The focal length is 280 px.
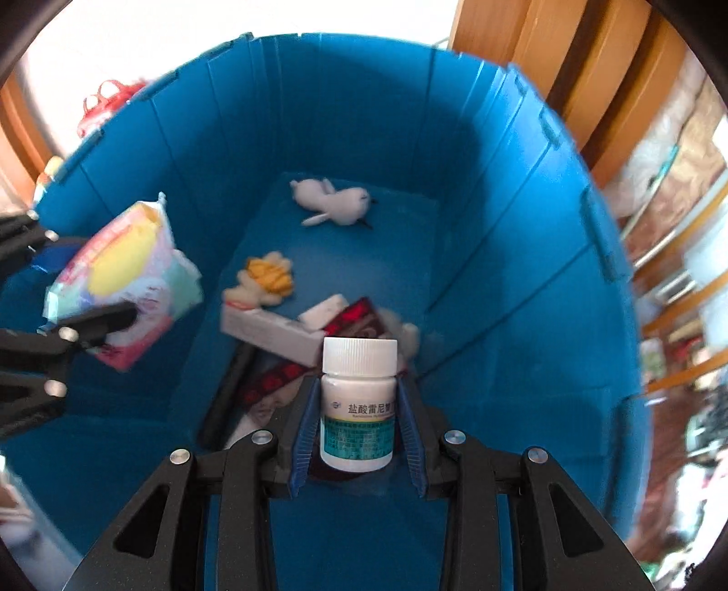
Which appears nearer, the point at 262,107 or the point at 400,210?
the point at 262,107

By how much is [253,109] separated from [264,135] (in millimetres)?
65

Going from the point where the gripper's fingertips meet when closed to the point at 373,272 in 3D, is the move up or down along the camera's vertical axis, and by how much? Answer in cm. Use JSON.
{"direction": "up", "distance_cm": 10.0}

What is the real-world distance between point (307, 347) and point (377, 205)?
0.315 m

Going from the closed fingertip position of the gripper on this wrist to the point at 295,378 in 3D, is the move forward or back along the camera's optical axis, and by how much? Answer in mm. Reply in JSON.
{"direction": "forward", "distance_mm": 196}

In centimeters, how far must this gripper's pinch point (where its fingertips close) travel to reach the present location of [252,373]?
25.5

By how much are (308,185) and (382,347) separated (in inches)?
16.97

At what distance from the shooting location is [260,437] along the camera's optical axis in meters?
0.080

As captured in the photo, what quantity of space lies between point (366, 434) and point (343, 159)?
0.522 meters

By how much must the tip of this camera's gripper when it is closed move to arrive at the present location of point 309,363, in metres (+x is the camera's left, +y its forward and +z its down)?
(0.058, 0.195, 0.024)

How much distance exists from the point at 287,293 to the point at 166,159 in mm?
254

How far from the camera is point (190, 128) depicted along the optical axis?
0.234m

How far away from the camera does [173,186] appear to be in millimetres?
244

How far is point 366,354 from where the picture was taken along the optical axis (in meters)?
0.115

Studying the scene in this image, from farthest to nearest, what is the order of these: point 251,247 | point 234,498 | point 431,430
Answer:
point 251,247, point 431,430, point 234,498

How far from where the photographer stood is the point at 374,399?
111 mm

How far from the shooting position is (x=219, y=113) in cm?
27.2

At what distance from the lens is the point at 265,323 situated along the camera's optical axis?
32.1cm

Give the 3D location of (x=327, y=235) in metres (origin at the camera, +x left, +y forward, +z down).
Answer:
(0.050, 0.459, -0.131)

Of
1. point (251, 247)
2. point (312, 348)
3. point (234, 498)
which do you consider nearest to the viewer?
point (234, 498)

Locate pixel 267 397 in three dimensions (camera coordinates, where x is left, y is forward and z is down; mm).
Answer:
(110, 319, 103)

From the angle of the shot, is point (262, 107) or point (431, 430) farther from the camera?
point (262, 107)

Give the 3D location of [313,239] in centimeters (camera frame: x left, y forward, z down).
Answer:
(7.4, 45.3, -12.2)

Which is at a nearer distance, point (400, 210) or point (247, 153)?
point (247, 153)

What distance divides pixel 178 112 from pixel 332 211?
0.304m

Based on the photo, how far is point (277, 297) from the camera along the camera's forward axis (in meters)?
0.391

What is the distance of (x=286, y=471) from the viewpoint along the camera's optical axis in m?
0.071
